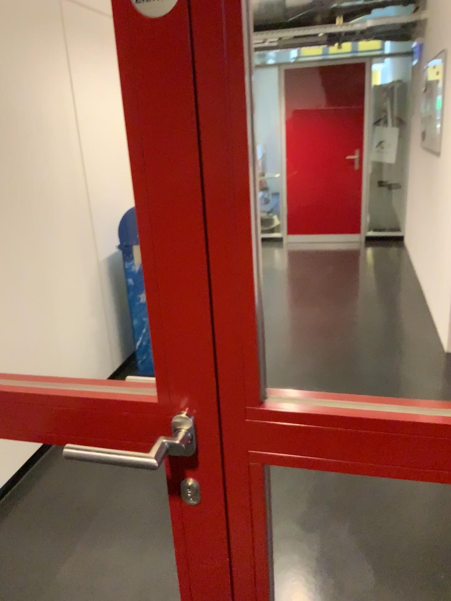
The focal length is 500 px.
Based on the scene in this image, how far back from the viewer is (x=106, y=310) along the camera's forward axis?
10.1 ft

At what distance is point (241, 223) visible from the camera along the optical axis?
605 millimetres

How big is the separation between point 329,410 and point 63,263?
7.12ft

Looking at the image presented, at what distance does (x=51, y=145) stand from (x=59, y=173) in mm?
139

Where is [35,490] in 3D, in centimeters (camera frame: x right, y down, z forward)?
(-84, 85, 222)

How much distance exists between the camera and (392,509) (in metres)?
2.01

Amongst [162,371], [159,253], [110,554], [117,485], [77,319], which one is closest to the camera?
[159,253]

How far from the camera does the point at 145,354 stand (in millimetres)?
3250

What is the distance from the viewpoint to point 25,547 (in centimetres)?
192

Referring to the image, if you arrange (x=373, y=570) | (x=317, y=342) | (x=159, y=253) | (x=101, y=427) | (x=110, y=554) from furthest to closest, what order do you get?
(x=110, y=554) > (x=373, y=570) > (x=317, y=342) > (x=101, y=427) > (x=159, y=253)

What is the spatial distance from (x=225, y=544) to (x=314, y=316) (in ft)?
2.93

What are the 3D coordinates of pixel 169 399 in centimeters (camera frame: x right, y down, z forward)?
(-8, 14, 72)

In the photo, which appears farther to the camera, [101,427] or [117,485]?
[117,485]

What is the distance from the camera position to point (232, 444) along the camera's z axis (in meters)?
0.72

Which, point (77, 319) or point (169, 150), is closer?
point (169, 150)

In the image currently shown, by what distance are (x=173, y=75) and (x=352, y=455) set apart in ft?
1.74

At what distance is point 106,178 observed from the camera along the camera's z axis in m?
3.00

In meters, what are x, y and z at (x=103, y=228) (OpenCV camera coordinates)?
(-0.74, -0.43, 3.03)

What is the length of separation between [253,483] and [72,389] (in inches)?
12.0

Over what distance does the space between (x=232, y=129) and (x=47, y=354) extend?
2156 mm

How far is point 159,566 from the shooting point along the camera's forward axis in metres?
1.80

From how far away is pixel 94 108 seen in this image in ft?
9.36

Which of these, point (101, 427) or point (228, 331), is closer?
point (228, 331)
